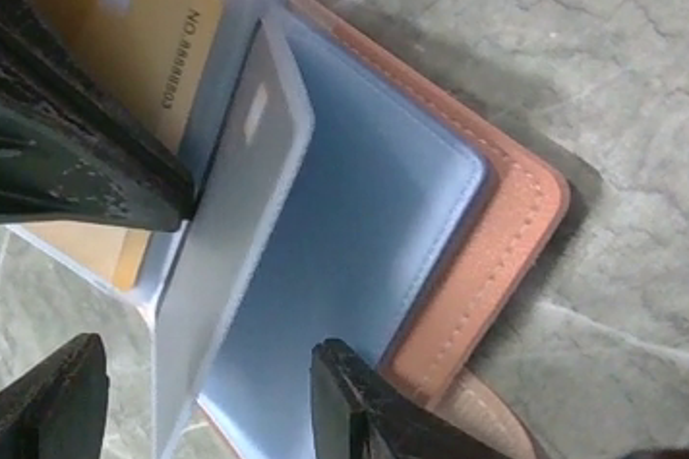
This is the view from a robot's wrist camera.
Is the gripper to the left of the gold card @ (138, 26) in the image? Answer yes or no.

no

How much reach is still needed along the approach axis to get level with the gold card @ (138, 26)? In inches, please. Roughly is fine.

The gold card @ (138, 26): 3 inches.

